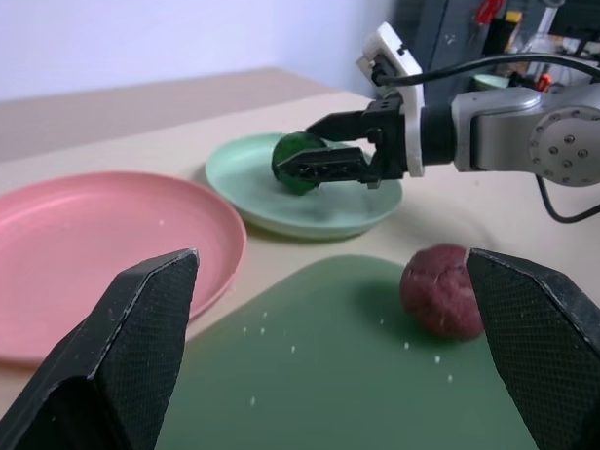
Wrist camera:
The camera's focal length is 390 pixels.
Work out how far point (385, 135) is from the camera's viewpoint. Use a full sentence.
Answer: From where the picture was taken, point (385, 135) is about 0.299 metres away.
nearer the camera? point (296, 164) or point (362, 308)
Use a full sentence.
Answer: Between point (296, 164) and point (362, 308), the one that comes first in depth is point (362, 308).
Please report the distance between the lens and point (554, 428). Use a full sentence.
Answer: Seen from the camera, point (554, 428) lies at a depth of 0.068 metres.
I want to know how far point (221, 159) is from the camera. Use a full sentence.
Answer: The estimated depth of point (221, 159) from the camera is 0.393 metres.
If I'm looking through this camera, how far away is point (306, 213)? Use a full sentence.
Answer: The range from the camera to point (306, 213) is 0.352 metres.
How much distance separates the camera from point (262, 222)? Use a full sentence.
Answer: The depth of point (262, 222) is 0.311 metres.
